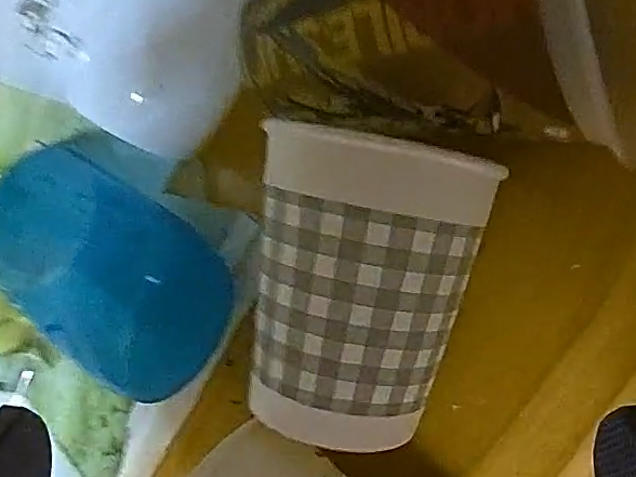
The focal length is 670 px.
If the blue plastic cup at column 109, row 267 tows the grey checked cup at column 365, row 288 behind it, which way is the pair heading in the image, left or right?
Left

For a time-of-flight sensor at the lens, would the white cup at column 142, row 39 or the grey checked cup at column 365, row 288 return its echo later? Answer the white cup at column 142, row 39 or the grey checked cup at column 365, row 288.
The white cup

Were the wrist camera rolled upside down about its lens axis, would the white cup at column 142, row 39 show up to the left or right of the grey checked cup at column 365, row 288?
Right

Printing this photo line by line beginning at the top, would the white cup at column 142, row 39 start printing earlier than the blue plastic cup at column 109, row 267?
Yes

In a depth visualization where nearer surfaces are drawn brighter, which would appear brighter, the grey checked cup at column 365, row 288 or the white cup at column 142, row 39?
The grey checked cup

